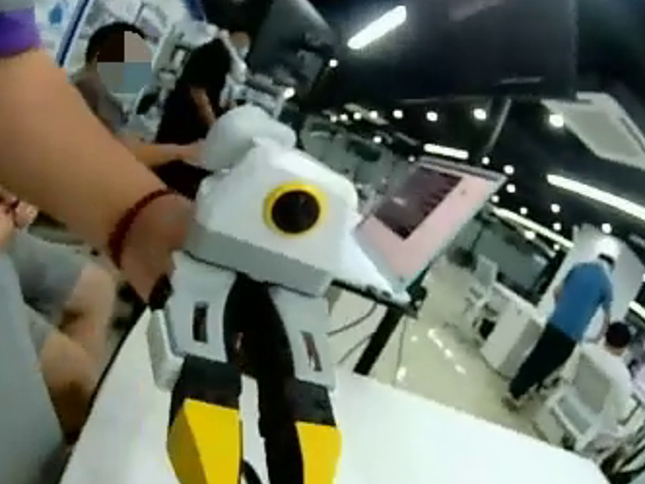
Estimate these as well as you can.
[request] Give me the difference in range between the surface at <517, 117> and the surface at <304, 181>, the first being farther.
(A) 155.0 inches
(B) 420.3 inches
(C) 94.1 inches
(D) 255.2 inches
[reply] (A)
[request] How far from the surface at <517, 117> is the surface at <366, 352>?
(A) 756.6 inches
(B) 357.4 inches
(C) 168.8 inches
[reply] (C)
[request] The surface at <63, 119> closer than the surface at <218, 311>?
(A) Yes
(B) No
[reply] (B)
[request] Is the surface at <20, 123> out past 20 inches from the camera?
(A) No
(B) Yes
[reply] (A)
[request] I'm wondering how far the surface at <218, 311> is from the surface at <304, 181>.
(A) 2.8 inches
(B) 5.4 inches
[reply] (A)
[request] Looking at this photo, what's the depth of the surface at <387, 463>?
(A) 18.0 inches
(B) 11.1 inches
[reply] (A)
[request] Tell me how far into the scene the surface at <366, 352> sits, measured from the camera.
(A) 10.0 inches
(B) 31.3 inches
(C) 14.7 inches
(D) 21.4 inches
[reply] (B)
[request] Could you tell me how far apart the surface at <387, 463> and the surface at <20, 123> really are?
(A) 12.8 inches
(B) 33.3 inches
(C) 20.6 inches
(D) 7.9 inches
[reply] (C)
